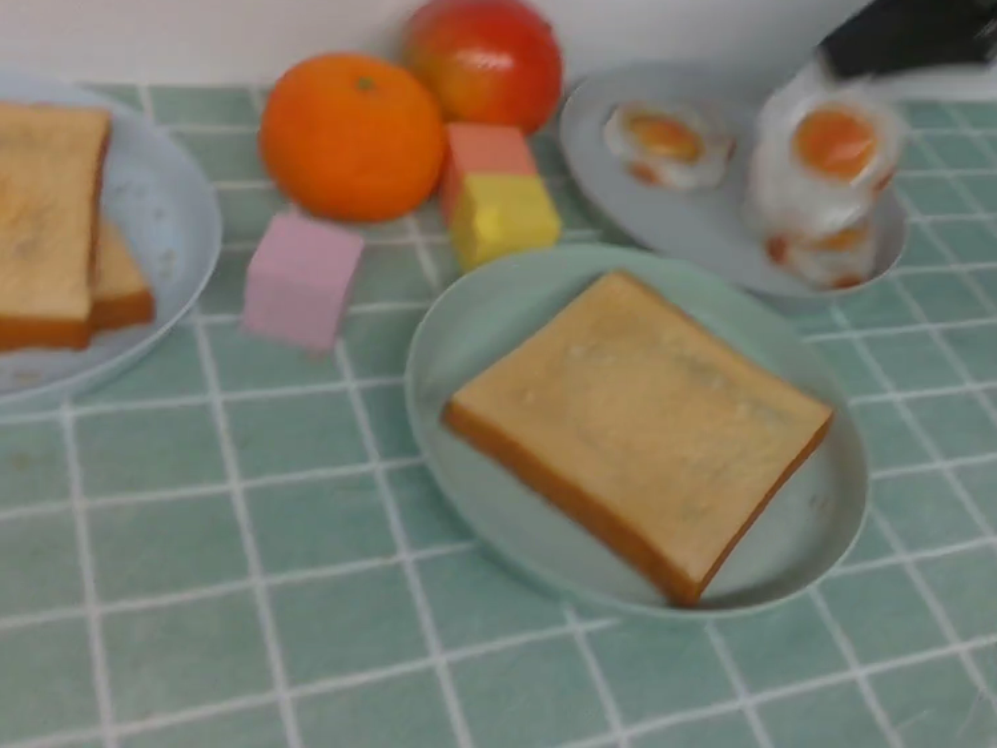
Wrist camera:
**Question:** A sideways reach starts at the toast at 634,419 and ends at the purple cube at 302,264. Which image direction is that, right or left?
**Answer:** left

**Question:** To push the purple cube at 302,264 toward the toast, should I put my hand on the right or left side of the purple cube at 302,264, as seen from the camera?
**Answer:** left

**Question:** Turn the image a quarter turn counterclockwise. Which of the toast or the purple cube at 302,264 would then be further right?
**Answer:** the toast

